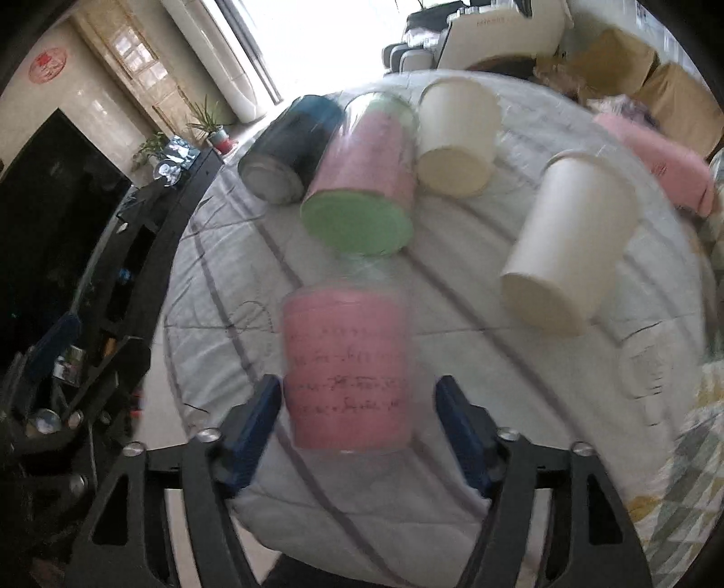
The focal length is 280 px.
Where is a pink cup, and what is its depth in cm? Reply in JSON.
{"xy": [347, 378], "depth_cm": 9.2}
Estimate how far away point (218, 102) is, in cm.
174.5
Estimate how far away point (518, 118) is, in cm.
20.3
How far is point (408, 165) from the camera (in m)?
0.15
